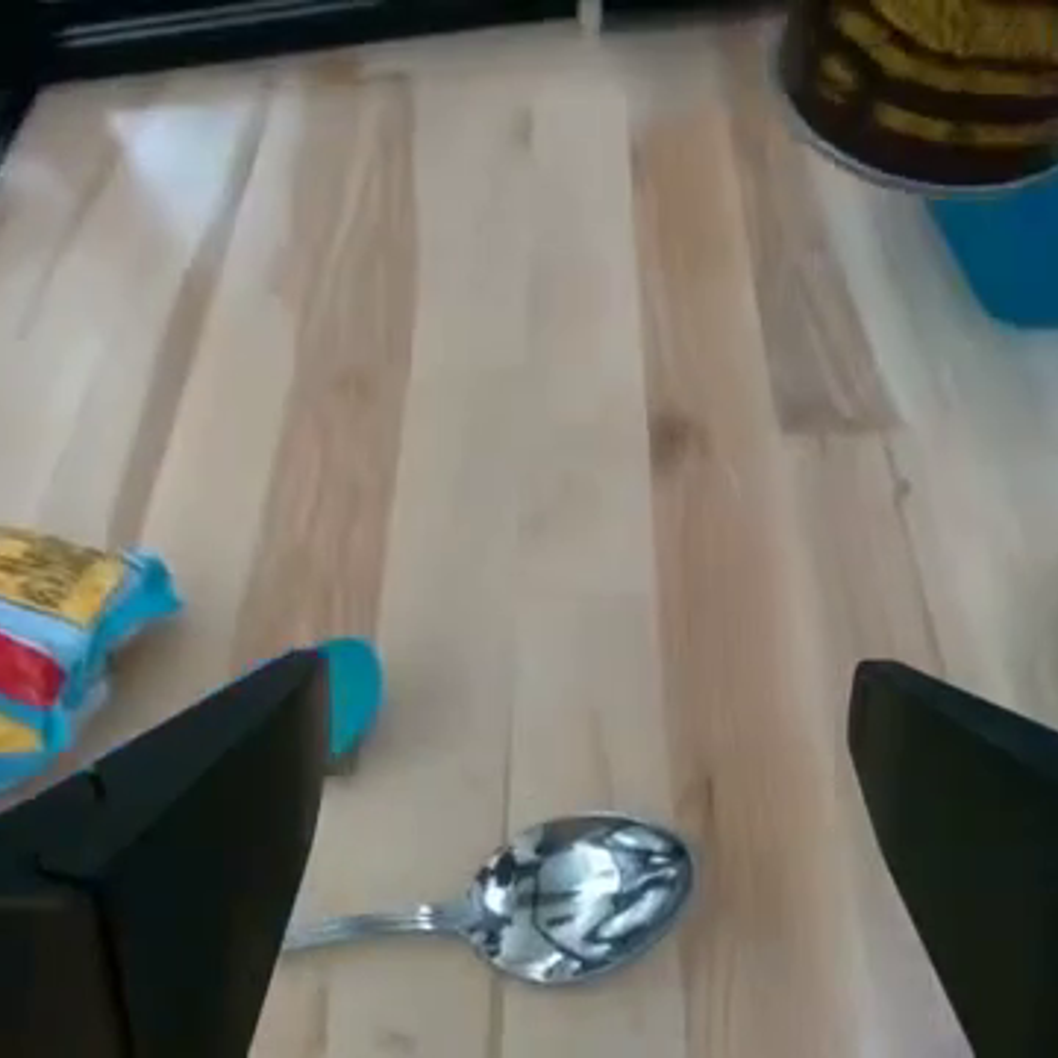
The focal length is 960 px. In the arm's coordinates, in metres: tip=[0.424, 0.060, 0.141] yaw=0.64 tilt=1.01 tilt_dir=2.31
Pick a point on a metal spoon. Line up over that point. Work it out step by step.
Metal spoon: pixel (565, 889)
Where the gripper would land: (642, 984)
Gap right in the image ≈ -0.016 m
Gap up in the image ≈ 0.017 m
Image right, in the arm's axes = (cos(yaw), sin(yaw)) = (cos(0.64), sin(0.64)) = (0.802, 0.597)
Image up, in the arm's axes = (-sin(yaw), cos(yaw)) = (-0.597, 0.802)
Move = gap right × image right + gap up × image up = -0.016 × (0.802, 0.597) + 0.017 × (-0.597, 0.802) = (-0.023, 0.004) m
Goal = tip + move = (0.424, 0.060) + (-0.023, 0.004) = (0.401, 0.064) m
Length of the move = √((-0.023)² + 0.004²) = 0.023 m
Lined up before moving (within 0.02 m)? 0.023 ≥ 0.02, so no
